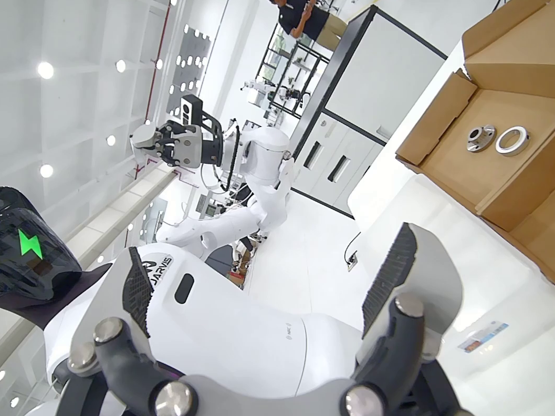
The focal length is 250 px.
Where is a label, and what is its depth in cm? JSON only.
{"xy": [481, 336], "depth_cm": 33.9}
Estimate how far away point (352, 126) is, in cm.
100.0
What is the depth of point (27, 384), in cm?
449.9
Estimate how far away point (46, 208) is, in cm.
481.8
